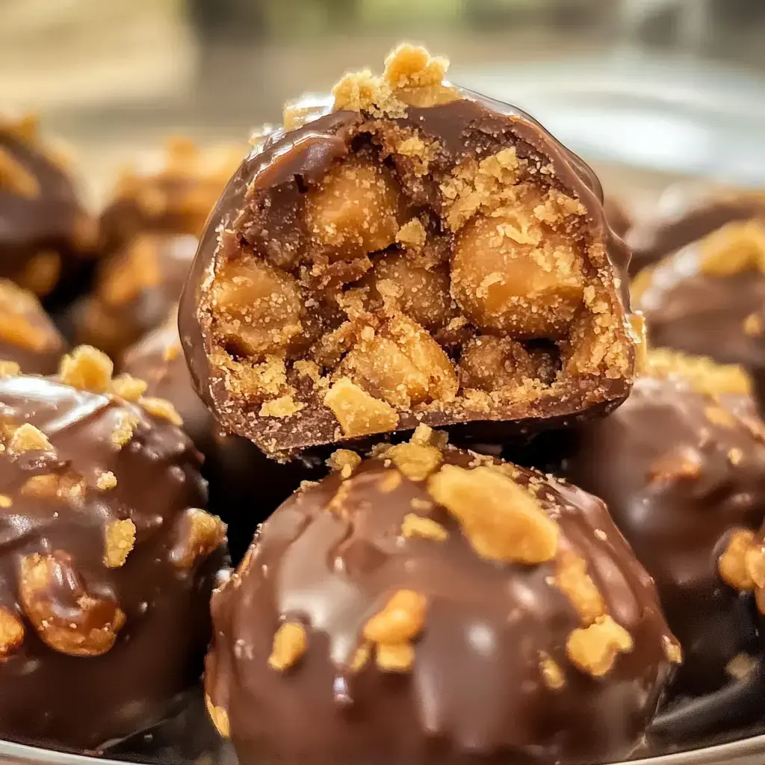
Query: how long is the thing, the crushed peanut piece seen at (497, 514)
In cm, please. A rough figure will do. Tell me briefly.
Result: 1 cm.
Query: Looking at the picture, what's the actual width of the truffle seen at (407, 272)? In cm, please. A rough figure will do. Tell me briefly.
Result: About 4 cm across.
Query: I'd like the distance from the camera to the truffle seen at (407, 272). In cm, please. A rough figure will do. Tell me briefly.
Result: Around 13 cm.
